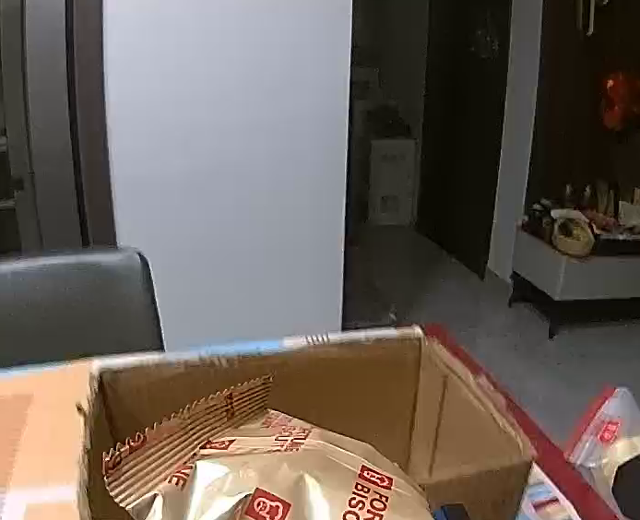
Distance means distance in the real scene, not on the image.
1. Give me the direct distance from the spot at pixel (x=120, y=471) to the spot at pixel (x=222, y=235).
They're about 138 centimeters apart.
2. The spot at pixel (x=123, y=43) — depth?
Roughly 122 centimeters.
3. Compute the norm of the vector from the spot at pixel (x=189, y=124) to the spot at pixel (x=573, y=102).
Approximately 183 centimeters.
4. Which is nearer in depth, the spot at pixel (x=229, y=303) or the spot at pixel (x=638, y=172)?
The closer one is the spot at pixel (x=229, y=303).
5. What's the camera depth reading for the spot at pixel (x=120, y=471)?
The spot at pixel (x=120, y=471) sits about 9 centimeters away.
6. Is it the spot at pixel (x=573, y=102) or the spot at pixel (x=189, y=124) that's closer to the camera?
The nearer one is the spot at pixel (x=189, y=124).
